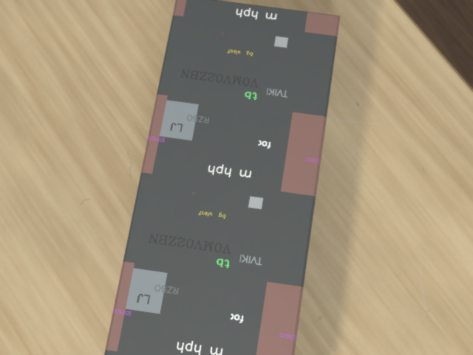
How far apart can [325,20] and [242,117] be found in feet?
0.169

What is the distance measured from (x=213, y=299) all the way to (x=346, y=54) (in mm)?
186

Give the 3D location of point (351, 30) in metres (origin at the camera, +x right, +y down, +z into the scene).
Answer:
(0.053, -0.068, 0.570)

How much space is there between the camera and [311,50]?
1.500 feet

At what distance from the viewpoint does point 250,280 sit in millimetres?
421

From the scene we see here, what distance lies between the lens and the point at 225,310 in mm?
416

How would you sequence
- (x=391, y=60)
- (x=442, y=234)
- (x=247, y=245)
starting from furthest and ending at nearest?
(x=391, y=60) > (x=442, y=234) > (x=247, y=245)

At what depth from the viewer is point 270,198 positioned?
43.3 centimetres

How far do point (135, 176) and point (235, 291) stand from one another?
13.5cm

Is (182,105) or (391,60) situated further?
(391,60)

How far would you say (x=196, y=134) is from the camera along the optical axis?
0.443 meters

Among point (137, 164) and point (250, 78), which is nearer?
point (250, 78)

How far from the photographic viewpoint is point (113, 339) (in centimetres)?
41.2

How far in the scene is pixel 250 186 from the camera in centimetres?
43.5

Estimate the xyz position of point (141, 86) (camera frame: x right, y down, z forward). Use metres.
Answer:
(-0.043, -0.041, 0.559)

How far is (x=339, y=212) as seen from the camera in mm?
533

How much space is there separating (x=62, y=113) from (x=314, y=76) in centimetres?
14.7

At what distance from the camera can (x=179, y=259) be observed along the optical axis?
424mm

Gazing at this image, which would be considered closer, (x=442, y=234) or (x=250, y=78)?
(x=250, y=78)

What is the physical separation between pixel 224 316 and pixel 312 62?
0.103m

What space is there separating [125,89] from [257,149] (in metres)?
0.135

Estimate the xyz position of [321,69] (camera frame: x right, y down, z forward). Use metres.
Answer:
(0.031, -0.039, 0.454)

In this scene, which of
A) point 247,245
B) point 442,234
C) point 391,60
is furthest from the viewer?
point 391,60
